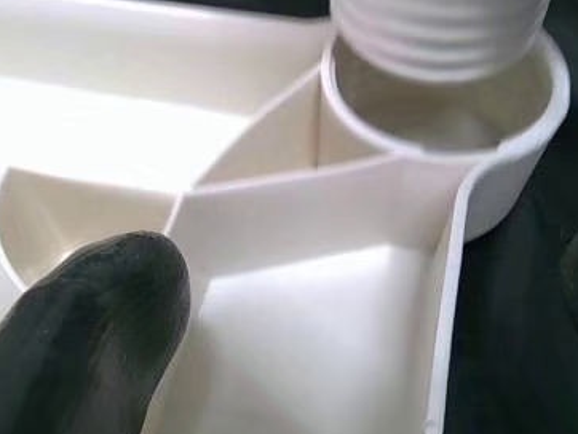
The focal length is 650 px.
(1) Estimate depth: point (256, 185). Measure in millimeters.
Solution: about 155 mm
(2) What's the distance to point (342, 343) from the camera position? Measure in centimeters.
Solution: about 16.5 cm
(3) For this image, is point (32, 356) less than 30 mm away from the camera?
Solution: no
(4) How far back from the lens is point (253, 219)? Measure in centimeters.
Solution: about 16.3 cm
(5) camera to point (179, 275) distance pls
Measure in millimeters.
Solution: about 98 mm
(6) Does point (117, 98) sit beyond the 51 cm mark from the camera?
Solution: no
